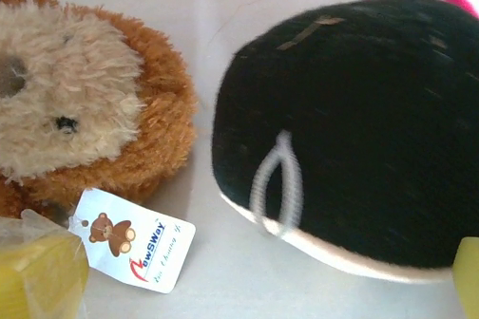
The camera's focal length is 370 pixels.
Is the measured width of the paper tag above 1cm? Yes.
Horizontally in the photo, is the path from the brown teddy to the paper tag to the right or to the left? right
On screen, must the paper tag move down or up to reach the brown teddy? up
